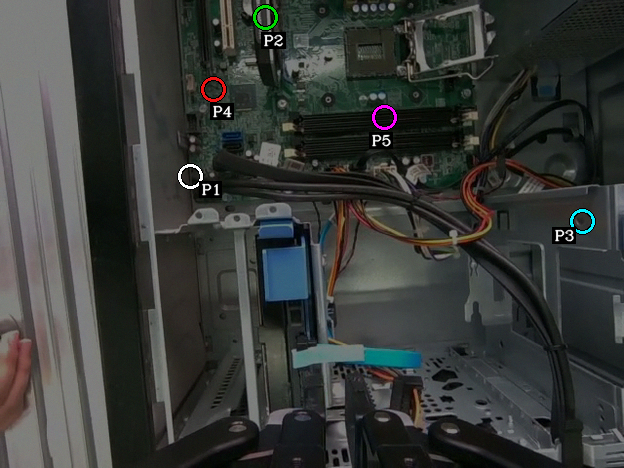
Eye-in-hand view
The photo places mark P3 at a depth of 21 centimetres.
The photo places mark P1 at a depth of 33 centimetres.
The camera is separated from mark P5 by 32 centimetres.
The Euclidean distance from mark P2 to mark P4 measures 9 centimetres.
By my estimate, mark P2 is 25 centimetres from the camera.
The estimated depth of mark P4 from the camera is 32 centimetres.
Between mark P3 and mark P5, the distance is 17 centimetres.
